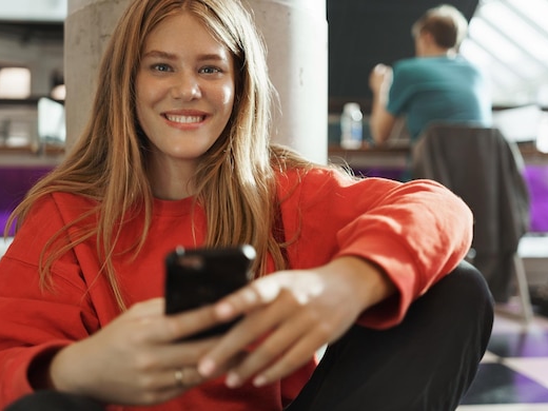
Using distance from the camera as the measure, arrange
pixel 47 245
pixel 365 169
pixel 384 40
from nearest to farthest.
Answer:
pixel 47 245 → pixel 365 169 → pixel 384 40

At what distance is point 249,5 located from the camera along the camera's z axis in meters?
1.33

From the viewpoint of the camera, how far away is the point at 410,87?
272cm

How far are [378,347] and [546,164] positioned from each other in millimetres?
3117

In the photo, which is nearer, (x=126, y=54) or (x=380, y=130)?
(x=126, y=54)

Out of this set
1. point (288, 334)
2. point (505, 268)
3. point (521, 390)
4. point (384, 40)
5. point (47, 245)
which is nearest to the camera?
point (288, 334)

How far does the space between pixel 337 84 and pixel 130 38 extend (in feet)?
30.4

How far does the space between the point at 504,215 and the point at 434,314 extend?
1953 mm

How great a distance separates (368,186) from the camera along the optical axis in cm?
99

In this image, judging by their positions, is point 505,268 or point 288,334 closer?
point 288,334

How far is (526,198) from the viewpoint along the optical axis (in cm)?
263

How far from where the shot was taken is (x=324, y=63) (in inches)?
57.8

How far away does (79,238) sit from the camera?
98 centimetres

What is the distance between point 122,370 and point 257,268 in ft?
1.28

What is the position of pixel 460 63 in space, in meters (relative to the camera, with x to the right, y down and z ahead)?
(0.75, -0.57, 2.77)

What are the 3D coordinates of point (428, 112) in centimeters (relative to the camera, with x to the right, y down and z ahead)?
(62, -37, 274)

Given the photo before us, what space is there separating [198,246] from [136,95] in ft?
0.83

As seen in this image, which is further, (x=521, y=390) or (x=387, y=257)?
(x=521, y=390)

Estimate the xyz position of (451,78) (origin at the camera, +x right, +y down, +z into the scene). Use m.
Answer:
(0.71, -0.50, 2.71)

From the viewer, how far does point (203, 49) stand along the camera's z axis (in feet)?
3.38

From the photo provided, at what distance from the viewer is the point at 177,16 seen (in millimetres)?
1026

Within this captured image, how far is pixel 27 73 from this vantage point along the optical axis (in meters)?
6.13

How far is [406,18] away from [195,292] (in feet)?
30.7
